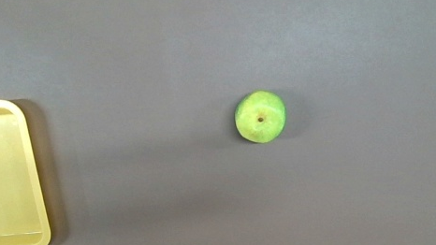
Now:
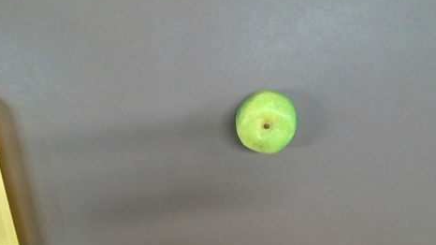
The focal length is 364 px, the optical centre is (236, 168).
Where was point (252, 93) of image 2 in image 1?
[248, 93]
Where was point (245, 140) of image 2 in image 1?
[243, 132]
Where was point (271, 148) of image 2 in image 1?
[265, 138]
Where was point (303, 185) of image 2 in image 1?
[294, 171]
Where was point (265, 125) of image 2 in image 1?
[259, 119]
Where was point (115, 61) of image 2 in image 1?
[133, 68]
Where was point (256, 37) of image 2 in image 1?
[251, 46]
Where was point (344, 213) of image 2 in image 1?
[330, 195]
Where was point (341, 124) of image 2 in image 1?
[325, 118]
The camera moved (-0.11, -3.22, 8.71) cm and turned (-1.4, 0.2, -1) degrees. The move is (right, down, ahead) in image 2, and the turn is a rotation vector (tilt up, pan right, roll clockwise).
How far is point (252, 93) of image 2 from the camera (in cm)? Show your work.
Match in image 1: (248, 93)
Lens distortion: small
Without the rotation = (248, 93) rotated by (1.4, -0.2, 1) degrees = (248, 84)
Disparity in y = 84 − 93 = -9 px, too small to triangulate
Depth ≈ 49.2 cm
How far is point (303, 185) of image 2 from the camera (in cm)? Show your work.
Match in image 1: (294, 171)
Lens distortion: small
Without the rotation = (294, 171) rotated by (1.4, -0.2, 1) degrees = (293, 163)
Disparity in y = 163 − 185 = -22 px
Pixels from centre = 163 − 168 = -5 px
Depth = (focal length × move down − pixels from centre × move ahead) / disparity = (364 × (-3.22) − (-5) × 8.71) / (-22) = (-1172.08 − (-43.55)) / (-22) = -1128.53 / (-22) = 51.3 cm
